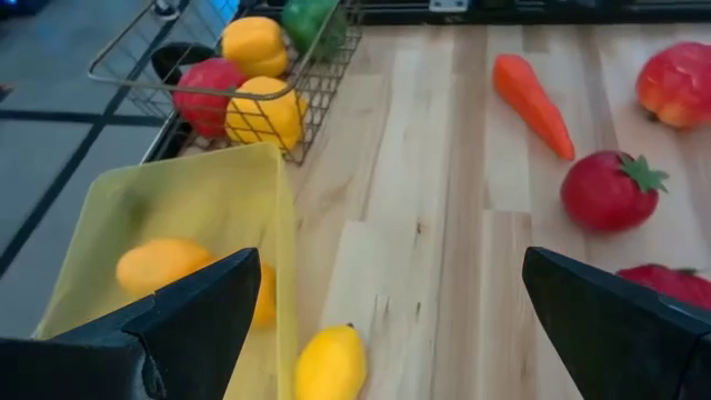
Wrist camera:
Input: So how far away from us is the yellow pepper at (x=252, y=43) in this picture? Roughly is fine.
Output: about 43cm
Input: Going 50cm along the direction the fingers point: short of the long orange plastic carrot at (x=517, y=85) still?
Output: no
Input: Relative to my fingertips, how far to the side is the green pepper at (x=304, y=28)? Roughly is fine.
Output: left by 8cm
Input: The long orange plastic carrot at (x=517, y=85), relative to the gripper: left side or right side?
Output: right
Input: how far forward must the claw go to be level with the green pepper at (x=304, y=28)
Roughly is fine.
Output: about 40cm
Input: What's the planar correction from the current tool axis to the yellow pepper at (x=252, y=43)? Roughly is fine.
Output: left by 14cm; up by 9cm
